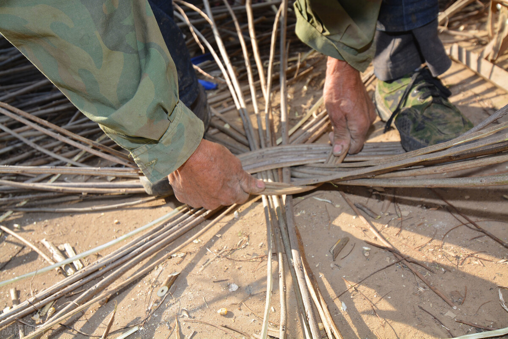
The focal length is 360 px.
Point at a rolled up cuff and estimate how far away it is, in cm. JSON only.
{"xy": [170, 145], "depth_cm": 50.8}
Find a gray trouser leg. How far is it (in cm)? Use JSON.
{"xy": [409, 52], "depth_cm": 76.5}
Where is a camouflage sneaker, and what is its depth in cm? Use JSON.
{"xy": [419, 109], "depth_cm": 71.1}
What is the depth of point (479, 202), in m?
0.619
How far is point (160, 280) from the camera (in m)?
0.622
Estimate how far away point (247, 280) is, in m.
0.599
